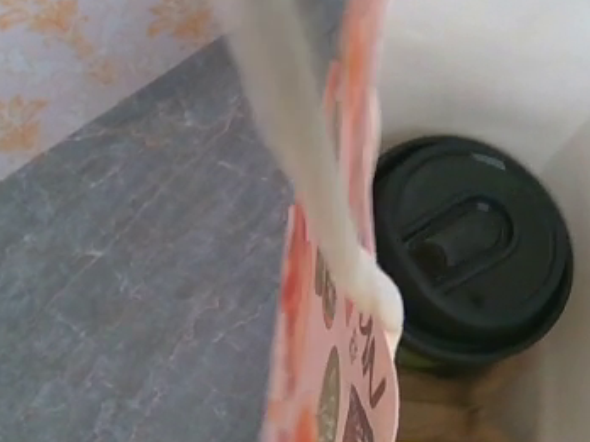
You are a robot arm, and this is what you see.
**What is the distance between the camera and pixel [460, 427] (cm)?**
31.0 centimetres.

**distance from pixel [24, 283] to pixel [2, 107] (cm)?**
11.7 centimetres.

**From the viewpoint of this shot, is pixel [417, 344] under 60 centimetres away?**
Yep.

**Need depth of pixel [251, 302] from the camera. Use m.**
0.398 metres.

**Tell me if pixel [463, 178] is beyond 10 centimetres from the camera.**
Yep.

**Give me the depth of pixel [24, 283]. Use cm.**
45.0 centimetres.

